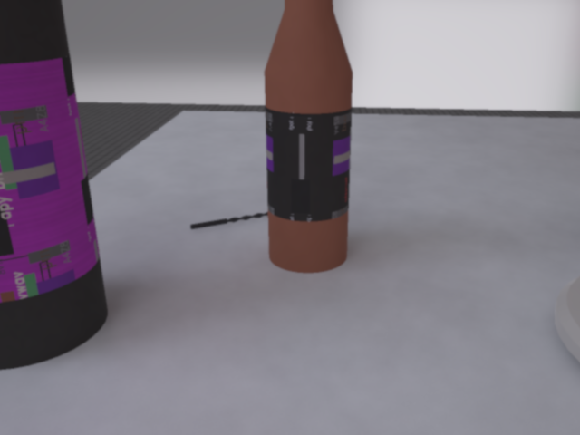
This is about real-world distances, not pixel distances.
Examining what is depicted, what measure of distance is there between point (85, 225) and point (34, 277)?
3.8cm

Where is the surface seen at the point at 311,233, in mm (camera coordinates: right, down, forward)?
(15, 11, 390)

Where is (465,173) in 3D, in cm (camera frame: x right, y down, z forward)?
(20.0, -5.0, 62.5)

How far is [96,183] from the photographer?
23.53 inches

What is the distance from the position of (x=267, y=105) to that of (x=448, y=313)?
18.0cm

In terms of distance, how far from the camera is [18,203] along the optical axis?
0.913 feet

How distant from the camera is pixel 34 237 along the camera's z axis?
28.8 centimetres

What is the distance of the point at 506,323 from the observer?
33.5 centimetres

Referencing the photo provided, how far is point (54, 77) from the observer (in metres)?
0.280

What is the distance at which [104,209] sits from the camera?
52.5 cm

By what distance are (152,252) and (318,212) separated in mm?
139

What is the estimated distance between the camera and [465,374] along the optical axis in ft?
0.952

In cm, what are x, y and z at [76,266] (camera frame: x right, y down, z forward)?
(-11.5, 2.7, 31.1)

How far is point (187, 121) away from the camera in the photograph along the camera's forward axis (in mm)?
884

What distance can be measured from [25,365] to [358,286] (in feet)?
0.669

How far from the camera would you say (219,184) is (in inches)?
23.33
